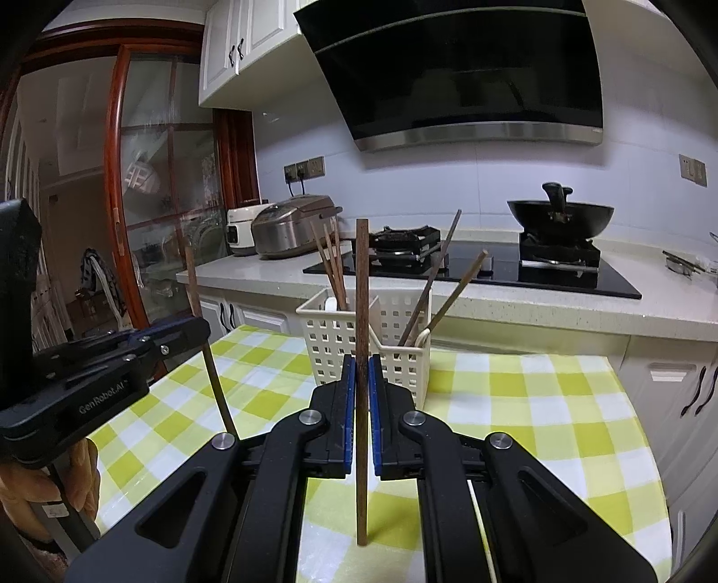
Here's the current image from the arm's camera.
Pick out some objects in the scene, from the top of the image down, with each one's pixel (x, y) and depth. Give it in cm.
- wall power outlet: [314, 167], 119.6 cm
- black wok: [579, 221], 44.0 cm
- silver rice cooker: [283, 229], 90.8 cm
- white rice cooker: [239, 238], 112.0 cm
- black gas stove: [579, 267], 48.4 cm
- white plastic basket: [329, 336], 31.8 cm

